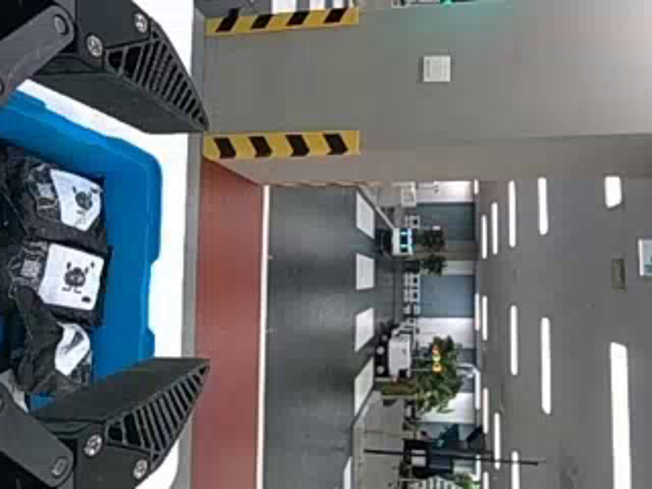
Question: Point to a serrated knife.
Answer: Can't see any serrated knife

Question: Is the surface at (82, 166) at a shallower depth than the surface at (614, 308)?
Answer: Yep

